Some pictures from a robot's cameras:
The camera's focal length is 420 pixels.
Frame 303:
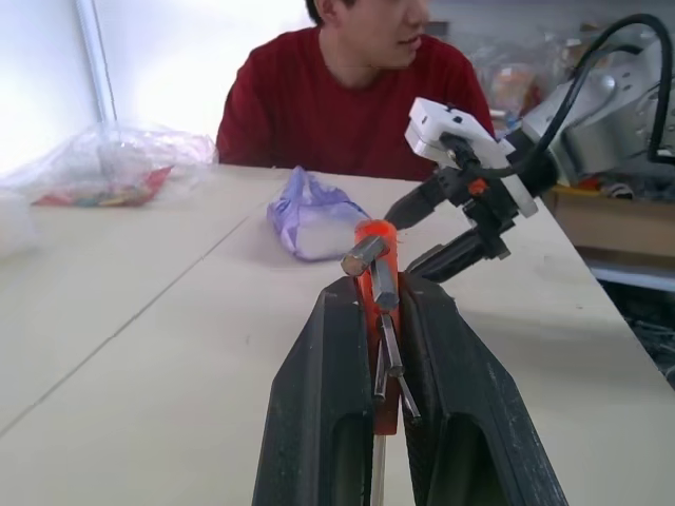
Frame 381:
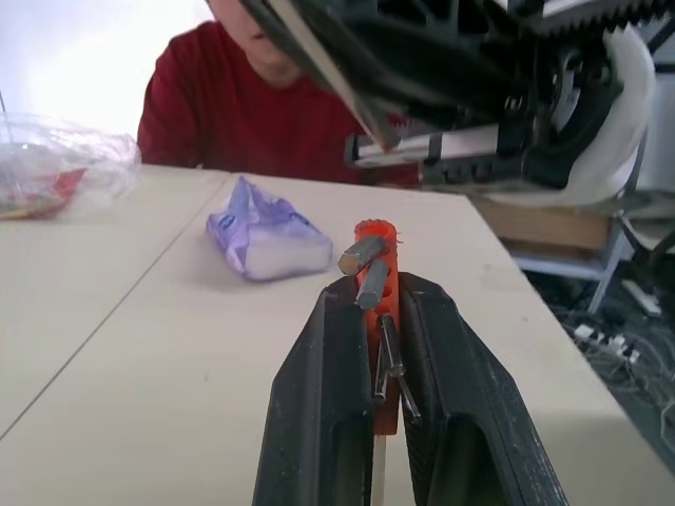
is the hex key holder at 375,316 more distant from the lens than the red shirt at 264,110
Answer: no
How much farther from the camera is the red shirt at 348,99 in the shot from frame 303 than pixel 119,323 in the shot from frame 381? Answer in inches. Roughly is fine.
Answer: 19 inches
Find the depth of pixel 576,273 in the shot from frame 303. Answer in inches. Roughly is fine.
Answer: 17 inches
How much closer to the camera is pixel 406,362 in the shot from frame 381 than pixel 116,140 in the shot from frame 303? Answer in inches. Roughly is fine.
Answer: 19 inches
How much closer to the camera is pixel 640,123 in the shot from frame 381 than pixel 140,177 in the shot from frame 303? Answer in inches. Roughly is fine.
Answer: 17 inches
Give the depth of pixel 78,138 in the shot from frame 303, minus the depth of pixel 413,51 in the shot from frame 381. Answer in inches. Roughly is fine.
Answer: 20 inches
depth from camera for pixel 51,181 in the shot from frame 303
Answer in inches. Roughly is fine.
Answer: 21 inches
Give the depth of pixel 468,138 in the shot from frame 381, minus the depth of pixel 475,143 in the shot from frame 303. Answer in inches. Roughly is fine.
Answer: -6 inches
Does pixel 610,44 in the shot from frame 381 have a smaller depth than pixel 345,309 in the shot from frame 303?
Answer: no
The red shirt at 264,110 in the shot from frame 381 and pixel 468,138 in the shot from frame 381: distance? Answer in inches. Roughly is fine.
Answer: 28 inches
